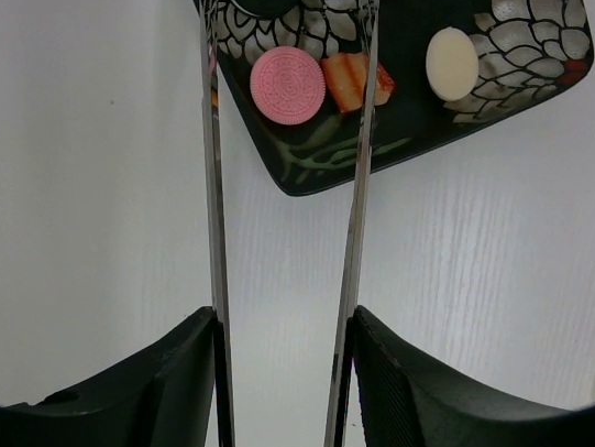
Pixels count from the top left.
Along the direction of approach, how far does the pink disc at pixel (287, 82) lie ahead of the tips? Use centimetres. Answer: 15.4 centimetres
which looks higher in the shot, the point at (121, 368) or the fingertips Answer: the fingertips
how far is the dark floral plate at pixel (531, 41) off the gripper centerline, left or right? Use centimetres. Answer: right: 14.0 centimetres
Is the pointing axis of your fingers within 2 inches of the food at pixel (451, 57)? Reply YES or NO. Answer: NO
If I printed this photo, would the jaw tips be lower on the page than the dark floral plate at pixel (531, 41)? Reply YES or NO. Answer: YES
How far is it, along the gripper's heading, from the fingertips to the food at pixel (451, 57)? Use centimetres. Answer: 15.8 centimetres
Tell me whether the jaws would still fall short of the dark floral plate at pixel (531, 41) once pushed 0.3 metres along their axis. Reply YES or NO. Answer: NO
